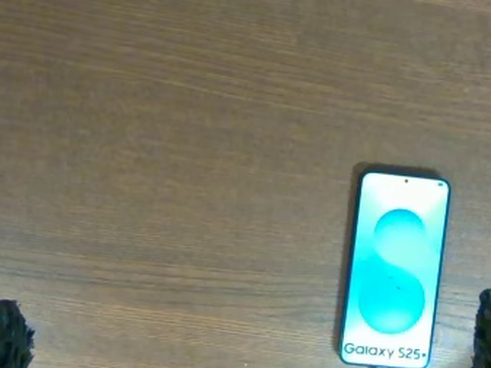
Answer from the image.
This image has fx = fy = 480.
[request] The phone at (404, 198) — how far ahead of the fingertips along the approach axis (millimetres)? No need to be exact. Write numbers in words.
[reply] two hundred fifty-eight millimetres
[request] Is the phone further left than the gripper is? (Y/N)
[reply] N
